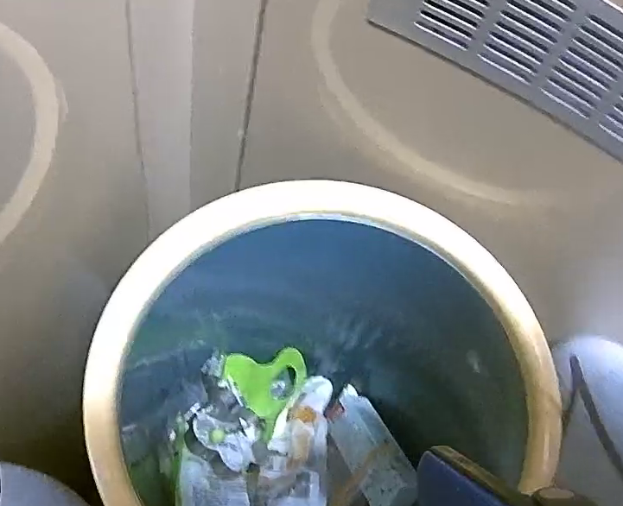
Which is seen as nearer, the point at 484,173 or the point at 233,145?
the point at 484,173

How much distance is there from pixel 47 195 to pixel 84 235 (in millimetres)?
70

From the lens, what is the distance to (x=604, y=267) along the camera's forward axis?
416mm

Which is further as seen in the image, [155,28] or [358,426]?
[358,426]

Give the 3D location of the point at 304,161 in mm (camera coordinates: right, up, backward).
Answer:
(-4, 68, -476)

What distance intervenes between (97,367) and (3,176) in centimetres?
13.2

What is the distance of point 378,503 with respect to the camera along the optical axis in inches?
20.49

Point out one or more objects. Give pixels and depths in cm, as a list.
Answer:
- metal vent grille [575,55]: 30.0 cm
- small box [371,454]: 55.0 cm
- round trash bin [103,402]: 34.4 cm

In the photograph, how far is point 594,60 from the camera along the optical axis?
0.297 m

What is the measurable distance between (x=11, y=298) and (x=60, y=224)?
5.1 cm

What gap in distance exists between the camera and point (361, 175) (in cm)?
46.2

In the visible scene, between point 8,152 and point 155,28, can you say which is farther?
point 155,28

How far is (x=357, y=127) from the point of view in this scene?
421mm

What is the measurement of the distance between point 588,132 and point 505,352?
0.157 metres

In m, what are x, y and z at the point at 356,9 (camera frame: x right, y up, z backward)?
(0.028, 0.135, -0.340)

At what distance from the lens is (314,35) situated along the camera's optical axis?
1.216 ft

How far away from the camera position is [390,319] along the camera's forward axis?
0.519 meters

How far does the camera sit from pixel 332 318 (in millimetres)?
548
